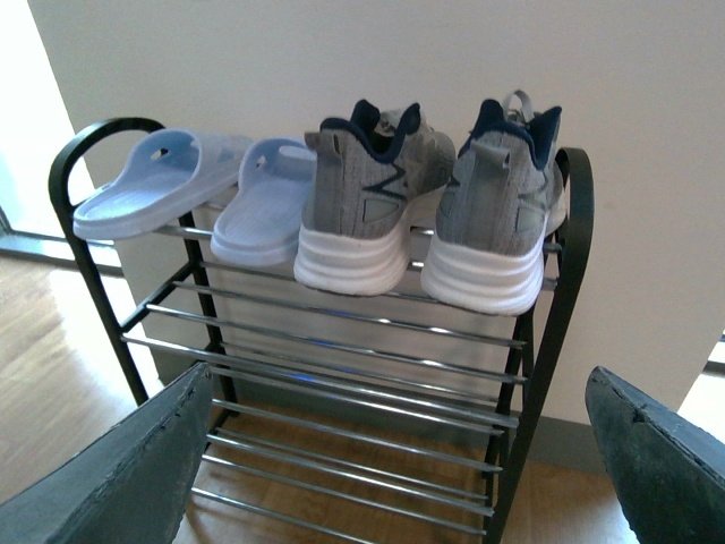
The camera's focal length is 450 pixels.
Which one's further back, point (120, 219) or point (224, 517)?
Point (224, 517)
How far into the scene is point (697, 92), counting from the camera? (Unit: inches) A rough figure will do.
16in
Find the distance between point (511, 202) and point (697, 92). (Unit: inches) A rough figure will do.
12in
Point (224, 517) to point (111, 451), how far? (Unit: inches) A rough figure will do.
30in
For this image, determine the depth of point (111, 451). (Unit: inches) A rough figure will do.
3in
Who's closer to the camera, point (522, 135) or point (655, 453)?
Point (655, 453)
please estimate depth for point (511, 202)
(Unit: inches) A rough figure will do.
11in
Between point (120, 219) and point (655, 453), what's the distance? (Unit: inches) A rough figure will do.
17in
